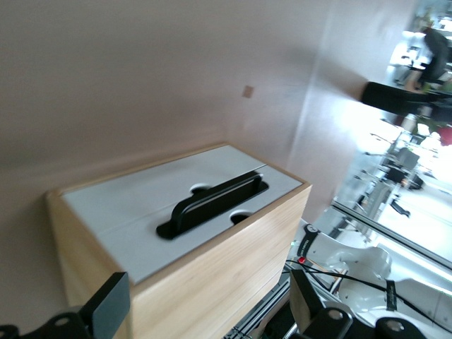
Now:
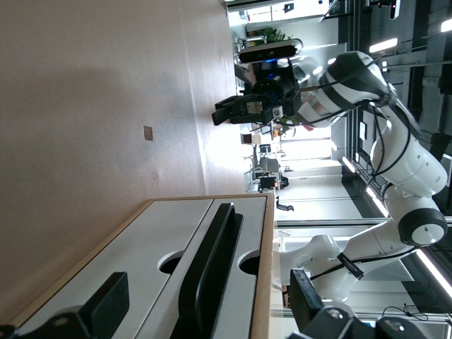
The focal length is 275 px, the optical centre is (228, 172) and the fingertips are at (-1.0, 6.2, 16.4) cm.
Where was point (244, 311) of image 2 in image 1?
[204, 237]
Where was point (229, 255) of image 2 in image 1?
[231, 205]
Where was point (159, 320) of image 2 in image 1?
[168, 213]
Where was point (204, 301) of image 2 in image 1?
[188, 217]
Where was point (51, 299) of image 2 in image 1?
[128, 174]
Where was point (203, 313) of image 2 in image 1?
[183, 221]
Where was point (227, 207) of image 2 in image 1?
[253, 174]
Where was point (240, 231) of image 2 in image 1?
[255, 195]
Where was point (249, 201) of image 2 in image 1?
[287, 180]
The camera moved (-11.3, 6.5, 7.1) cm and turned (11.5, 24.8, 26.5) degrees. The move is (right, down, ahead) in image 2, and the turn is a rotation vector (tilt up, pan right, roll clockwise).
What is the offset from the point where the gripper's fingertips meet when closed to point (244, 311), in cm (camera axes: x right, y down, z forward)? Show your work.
Match in image 1: (204, 237)
Lens distortion: small
Corrected for the turn = (204, 237) rotated by (-11.5, -24.8, -26.5) degrees = (123, 346)
Disparity in x = 123 - 244 = -121 px
Pixels from centre = 123 - 228 = -105 px
Depth = (focal length * move right - pixels from centre * move ahead) / disparity = (275 * (-11.3) - (-105) * 7.1) / (-121) = (-3107.5 - (-745.5)) / (-121) = -2362 / (-121) = 19.5 cm
Right of the camera: about 1.2 cm
Down from the camera: about 10.0 cm
Offset = (right, down, depth) - fingertips = (1.2, 10.0, 19.5) - (-1.0, 6.2, 16.4) = (2.2, 3.8, 3.1) cm
Would closing now pinch that exact spot? no
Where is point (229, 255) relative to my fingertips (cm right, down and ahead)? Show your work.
Match in image 1: (231, 205)
Lens distortion: small
Corrected for the turn = (231, 205) rotated by (-11.5, -24.8, -26.5) degrees = (137, 291)
Disparity in x = 137 - 229 = -92 px
Pixels from centre = 137 - 228 = -91 px
Depth = (focal length * move right - pixels from centre * move ahead) / disparity = (275 * (-11.3) - (-91) * 7.1) / (-92) = (-3107.5 - (-646.1)) / (-92) = -2461.4 / (-92) = 26.8 cm
Right of the camera = (x - centre x) * depth / focal length = (229 - 228) * 26.8 / 275 = 0.1 cm
Down from the camera = (y - centre y) * depth / focal length = (255 - 172) * 26.8 / 275 = 8.1 cm
Offset = (right, down, depth) - fingertips = (0.1, 8.1, 26.8) - (-1.0, 6.2, 16.4) = (1.1, 1.9, 10.4) cm
Would closing now pinch that exact spot? no
